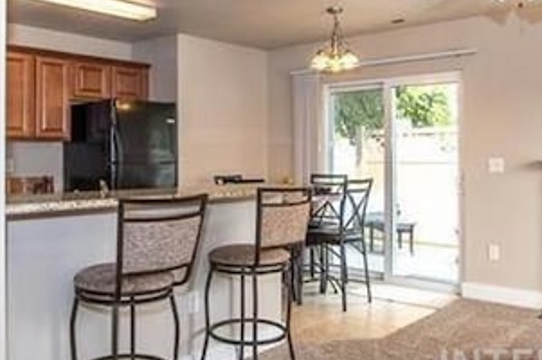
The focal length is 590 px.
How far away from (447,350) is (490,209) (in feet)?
5.73

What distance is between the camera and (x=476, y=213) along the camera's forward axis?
5299 millimetres

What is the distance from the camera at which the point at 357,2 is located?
15.0 ft

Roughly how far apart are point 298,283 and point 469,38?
2.60 metres

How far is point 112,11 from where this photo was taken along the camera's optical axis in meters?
4.13

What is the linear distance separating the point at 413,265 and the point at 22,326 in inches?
166

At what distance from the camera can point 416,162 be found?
18.9 ft

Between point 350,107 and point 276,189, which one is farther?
point 350,107

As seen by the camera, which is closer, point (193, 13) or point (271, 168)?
point (193, 13)

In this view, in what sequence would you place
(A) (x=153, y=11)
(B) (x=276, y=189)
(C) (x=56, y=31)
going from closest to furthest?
(B) (x=276, y=189), (A) (x=153, y=11), (C) (x=56, y=31)

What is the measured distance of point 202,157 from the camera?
19.5 ft

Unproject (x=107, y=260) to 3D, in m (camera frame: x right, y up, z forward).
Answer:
(-0.80, -0.39, 2.86)

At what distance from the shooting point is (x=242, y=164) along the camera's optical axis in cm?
640

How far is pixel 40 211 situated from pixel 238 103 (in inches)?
163

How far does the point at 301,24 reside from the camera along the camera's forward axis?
530 cm

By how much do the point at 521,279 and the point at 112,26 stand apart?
4.12m

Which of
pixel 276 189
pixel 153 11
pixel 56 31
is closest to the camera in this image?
pixel 276 189

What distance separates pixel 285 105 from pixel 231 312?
3.33 metres

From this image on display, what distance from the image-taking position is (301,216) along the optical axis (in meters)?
3.24

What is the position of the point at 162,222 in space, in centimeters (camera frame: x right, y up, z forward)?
(-45, -17, 241)

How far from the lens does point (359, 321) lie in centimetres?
453

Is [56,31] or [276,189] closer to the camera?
[276,189]

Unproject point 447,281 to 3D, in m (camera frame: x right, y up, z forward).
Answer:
(1.61, -0.92, 5.62)
